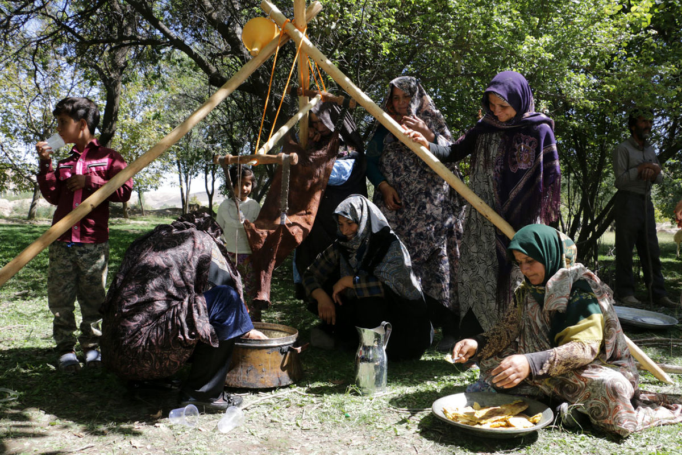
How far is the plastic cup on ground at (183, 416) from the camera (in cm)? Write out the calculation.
Edge pixels: (168, 415), (199, 415)
True span ≈ 17.6 cm
Span in pixels = 199 − 168 = 31 px
Focal length ≈ 520 px
Depth = focal length × true span / span in pixels = 520 × 17.6 / 31 = 295.2 cm
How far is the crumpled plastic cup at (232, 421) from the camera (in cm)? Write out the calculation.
Edge pixels: (239, 408), (222, 433)
True span ≈ 17.2 cm
Span in pixels = √((239 − 222)² + (433 − 408)²) = 30 px
Depth = focal length × true span / span in pixels = 520 × 17.2 / 30 = 298.1 cm
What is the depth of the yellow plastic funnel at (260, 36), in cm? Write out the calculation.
Edge pixels: (245, 47), (273, 21)
True span ≈ 26.9 cm
Span in pixels = √((273 − 245)² + (47 − 21)²) = 38 px
Depth = focal length × true span / span in pixels = 520 × 26.9 / 38 = 368.1 cm
